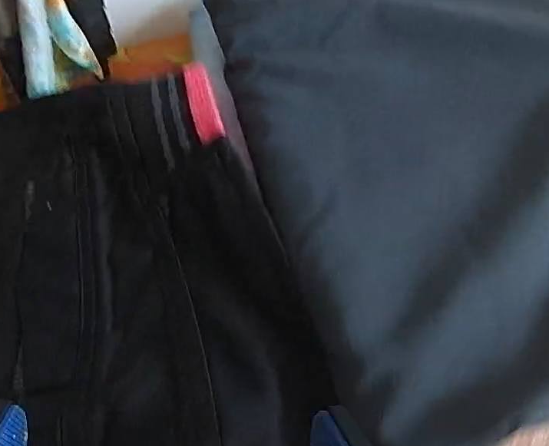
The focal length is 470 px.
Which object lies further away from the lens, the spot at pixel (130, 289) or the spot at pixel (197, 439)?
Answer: The spot at pixel (130, 289) is deeper.
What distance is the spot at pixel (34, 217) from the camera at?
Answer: Around 20.2 cm.
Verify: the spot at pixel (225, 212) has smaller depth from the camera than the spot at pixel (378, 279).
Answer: No.
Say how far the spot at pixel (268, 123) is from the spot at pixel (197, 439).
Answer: My estimate is 12.4 cm.
